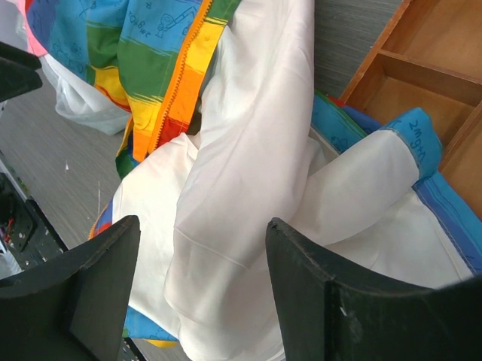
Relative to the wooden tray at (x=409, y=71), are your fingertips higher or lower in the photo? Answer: lower
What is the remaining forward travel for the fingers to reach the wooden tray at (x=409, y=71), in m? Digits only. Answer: 0.158
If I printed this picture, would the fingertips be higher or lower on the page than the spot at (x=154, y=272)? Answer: higher
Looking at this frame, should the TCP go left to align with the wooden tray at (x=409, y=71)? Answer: no
